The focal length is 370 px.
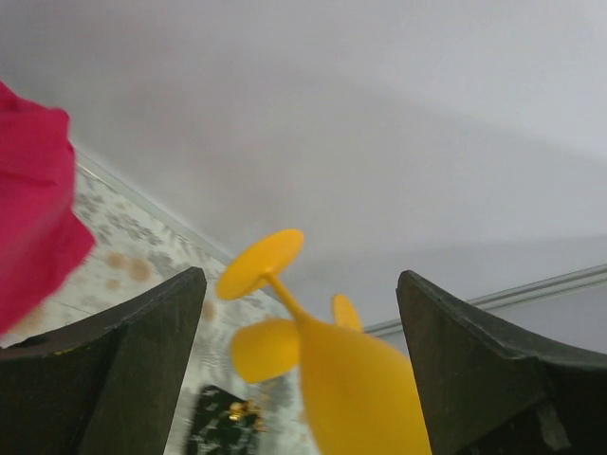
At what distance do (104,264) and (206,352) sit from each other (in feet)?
0.740

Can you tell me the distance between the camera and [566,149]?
565 mm

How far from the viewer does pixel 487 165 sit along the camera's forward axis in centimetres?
59.0

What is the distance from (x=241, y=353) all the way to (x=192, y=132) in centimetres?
32.9

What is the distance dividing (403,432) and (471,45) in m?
0.445

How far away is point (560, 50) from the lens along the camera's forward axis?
0.450m

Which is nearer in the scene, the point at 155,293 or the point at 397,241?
the point at 155,293

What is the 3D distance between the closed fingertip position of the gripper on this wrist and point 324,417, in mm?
110

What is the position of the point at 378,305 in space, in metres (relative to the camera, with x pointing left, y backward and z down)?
(-0.189, -0.954, 0.189)

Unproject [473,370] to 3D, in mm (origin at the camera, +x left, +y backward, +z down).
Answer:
(-39, -85, 32)

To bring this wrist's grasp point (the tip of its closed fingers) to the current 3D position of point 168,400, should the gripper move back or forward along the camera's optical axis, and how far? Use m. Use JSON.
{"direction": "back", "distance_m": 0.035}

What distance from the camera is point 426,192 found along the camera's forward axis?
638mm

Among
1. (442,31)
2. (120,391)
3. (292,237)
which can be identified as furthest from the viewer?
(442,31)

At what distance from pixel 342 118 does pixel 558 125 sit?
31.5cm

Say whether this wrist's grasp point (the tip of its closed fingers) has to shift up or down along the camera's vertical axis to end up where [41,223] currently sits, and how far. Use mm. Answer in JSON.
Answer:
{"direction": "up", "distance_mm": 28}

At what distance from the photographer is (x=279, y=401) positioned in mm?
752

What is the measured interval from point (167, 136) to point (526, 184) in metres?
0.592

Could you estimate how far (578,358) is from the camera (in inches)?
2.54

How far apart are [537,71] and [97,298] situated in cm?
66.3

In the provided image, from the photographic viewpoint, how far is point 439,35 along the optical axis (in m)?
0.435

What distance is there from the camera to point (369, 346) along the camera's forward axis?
0.229 m

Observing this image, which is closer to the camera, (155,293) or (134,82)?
(155,293)

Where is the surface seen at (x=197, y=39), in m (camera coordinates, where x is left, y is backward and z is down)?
(0.131, -0.443, -0.234)

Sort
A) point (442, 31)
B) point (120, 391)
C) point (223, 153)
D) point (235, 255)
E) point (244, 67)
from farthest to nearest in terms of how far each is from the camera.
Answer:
point (235, 255), point (223, 153), point (244, 67), point (442, 31), point (120, 391)

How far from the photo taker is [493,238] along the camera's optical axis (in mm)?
733

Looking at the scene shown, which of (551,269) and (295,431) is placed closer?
(295,431)

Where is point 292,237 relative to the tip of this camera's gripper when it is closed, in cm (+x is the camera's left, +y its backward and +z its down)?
(0.5, -11.1, -1.5)
